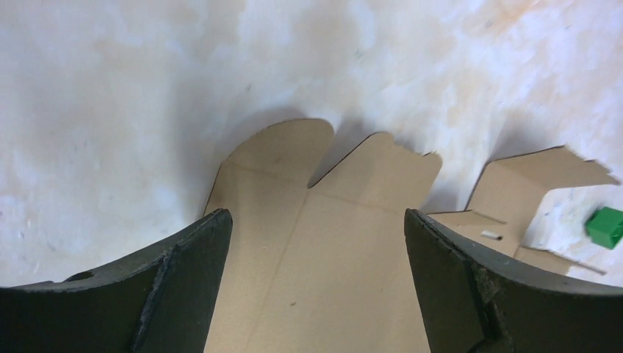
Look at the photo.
Teleop check — nudging the hand 4 cm forward, would it still be short of the small green cube at (604, 223)?
Yes.
what sideways move puts the gripper in line with the small green cube at (604, 223)? Answer in cm.
Right by 30.3 cm.
